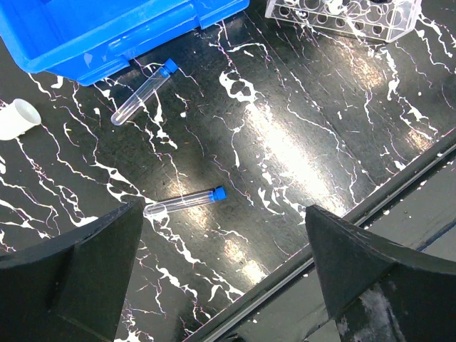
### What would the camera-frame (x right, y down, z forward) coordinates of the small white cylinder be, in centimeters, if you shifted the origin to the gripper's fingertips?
-20.0, -7.5, 11.6

